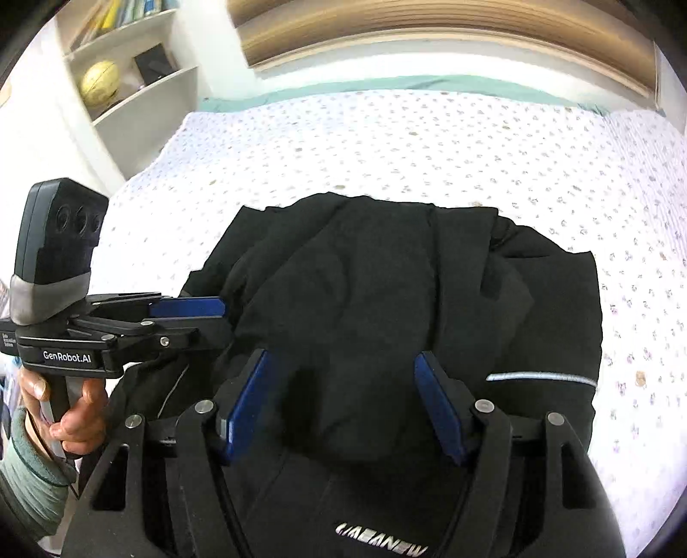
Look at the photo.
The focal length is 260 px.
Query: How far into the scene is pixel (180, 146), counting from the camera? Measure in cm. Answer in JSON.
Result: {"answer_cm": 77.5}
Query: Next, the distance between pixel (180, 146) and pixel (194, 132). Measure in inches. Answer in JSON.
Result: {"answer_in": 3.1}
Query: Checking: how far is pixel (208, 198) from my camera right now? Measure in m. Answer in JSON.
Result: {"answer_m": 0.485}
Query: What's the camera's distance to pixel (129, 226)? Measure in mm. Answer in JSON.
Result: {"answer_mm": 547}
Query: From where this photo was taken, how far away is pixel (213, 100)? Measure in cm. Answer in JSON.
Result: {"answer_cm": 89.6}
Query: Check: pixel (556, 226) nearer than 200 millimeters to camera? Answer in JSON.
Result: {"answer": false}
